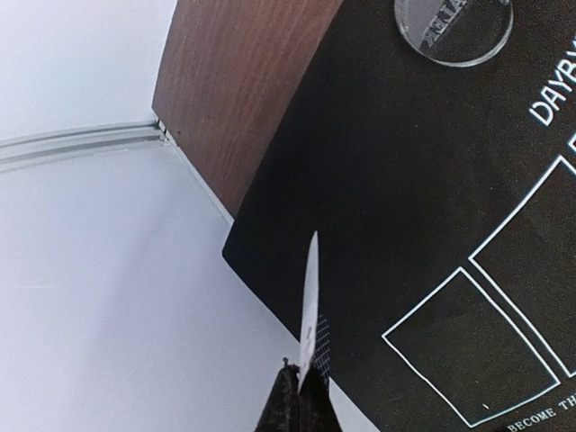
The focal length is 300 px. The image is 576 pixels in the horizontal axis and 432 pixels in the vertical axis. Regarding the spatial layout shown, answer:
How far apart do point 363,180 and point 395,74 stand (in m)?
0.063

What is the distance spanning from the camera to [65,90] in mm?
282

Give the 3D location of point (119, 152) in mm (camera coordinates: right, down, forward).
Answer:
(-253, -103, 373)

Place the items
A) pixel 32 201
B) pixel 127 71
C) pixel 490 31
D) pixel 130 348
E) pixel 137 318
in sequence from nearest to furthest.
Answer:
pixel 490 31, pixel 130 348, pixel 137 318, pixel 32 201, pixel 127 71

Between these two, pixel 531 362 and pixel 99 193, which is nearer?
pixel 531 362

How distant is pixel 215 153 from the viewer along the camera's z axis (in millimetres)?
281

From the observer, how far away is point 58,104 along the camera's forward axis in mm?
288

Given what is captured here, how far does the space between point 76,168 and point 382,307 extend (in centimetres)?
38.9

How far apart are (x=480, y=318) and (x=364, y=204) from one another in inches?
3.71

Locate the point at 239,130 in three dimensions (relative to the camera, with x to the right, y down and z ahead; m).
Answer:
(-0.049, -0.082, 0.249)

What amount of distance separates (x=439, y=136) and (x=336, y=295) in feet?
0.402

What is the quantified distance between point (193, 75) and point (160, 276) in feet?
0.693

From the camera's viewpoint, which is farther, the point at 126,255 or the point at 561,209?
the point at 126,255

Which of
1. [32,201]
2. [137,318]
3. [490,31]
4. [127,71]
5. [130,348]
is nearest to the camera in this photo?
[490,31]

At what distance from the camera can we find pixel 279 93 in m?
0.208

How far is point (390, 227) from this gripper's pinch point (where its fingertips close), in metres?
0.103

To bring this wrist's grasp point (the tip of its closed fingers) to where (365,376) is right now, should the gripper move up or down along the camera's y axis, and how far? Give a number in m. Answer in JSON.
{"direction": "down", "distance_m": 0.060}

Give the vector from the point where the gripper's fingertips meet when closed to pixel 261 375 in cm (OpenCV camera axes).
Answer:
(-3.1, 7.5, 14.1)

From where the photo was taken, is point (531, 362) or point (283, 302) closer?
point (531, 362)

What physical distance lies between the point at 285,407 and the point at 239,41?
26.1 centimetres

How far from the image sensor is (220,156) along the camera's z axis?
0.277 meters

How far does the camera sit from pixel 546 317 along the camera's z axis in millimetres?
113

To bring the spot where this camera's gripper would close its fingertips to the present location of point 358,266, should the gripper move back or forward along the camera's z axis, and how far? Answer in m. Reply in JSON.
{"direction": "forward", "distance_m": 0.093}

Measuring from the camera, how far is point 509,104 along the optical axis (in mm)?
108

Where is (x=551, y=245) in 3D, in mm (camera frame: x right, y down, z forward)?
(120, 9, 108)

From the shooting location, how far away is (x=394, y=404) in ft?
0.618

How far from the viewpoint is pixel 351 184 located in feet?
0.578
